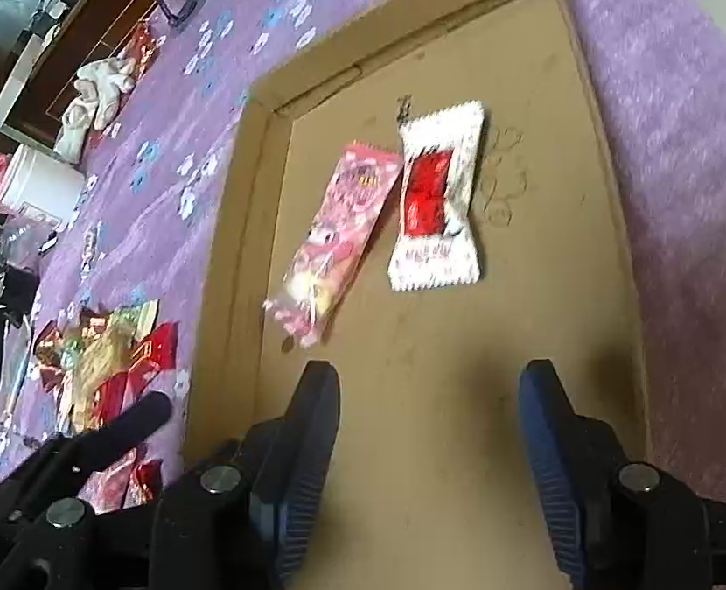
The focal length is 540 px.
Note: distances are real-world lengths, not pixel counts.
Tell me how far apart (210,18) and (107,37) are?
35.84 inches

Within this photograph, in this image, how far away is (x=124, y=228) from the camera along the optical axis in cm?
48.5

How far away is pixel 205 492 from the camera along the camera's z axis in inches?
3.14

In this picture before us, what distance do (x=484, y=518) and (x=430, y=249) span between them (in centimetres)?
10.3

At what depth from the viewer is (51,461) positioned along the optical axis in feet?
0.728

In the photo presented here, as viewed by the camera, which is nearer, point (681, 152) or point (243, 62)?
point (681, 152)

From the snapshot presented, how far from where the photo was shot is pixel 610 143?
0.181 m

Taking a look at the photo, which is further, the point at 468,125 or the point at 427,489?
the point at 468,125

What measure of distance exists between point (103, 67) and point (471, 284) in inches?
27.53

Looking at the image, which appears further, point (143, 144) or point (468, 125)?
point (143, 144)

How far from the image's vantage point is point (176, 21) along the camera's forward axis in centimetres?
62.5

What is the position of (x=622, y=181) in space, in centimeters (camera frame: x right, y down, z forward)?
(9.3, -4.0, 17.4)

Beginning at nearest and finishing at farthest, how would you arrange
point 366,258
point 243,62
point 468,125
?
1. point 468,125
2. point 366,258
3. point 243,62

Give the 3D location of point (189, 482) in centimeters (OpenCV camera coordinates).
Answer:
(-2.9, 3.1, 8.2)

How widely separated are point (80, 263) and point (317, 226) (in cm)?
42.2

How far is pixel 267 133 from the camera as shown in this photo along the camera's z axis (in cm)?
32.8

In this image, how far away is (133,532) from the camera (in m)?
0.074

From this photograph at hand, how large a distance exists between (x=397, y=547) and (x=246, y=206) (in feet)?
0.673

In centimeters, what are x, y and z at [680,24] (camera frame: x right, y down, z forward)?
(13.2, -11.2, 17.5)

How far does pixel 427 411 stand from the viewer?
203 mm

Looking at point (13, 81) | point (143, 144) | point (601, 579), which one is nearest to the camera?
point (601, 579)

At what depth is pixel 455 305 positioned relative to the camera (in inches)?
8.17

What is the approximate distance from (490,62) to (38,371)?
0.596 meters
